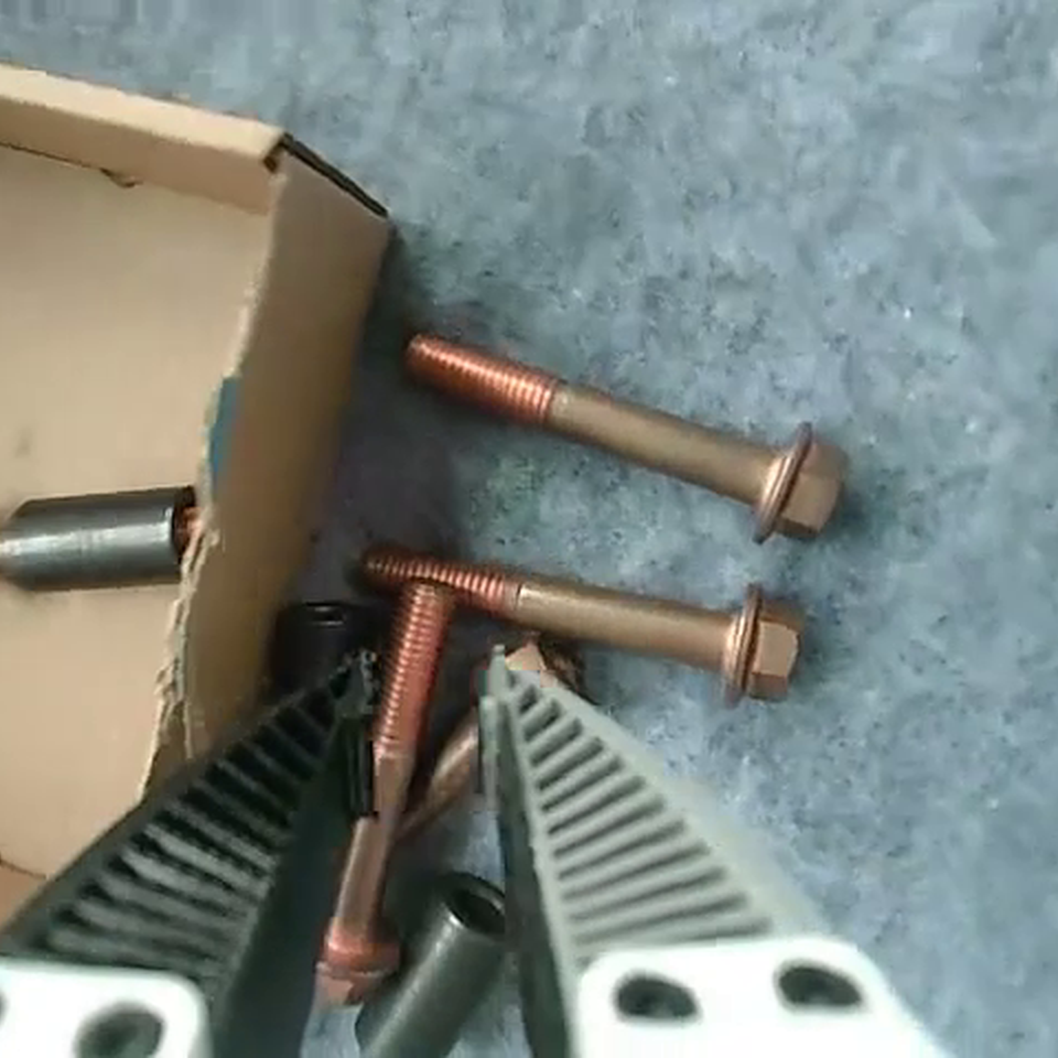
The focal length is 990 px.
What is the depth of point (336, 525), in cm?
19.0
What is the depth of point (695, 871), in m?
0.086
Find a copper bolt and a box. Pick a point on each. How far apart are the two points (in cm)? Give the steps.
Copper bolt: at (358, 959), depth ≈ 17.3 cm
Box: at (20, 285), depth ≈ 20.3 cm
Difference across the image ≈ 14.3 cm
Depth difference = 20.3 − 17.3 = 3.0 cm
Distance = √(difference across the image² + depth difference²) = √(14.3² + 3.0²) = 14.6 cm
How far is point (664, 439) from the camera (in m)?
0.164
